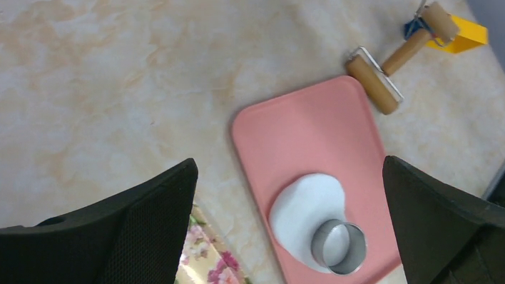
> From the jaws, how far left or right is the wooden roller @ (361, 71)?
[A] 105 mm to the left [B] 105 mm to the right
[B]
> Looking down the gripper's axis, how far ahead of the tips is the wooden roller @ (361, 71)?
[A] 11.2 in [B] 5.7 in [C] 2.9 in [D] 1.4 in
[A]
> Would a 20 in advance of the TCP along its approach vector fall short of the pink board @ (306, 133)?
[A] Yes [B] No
[B]
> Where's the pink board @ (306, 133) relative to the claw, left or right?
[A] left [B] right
[B]
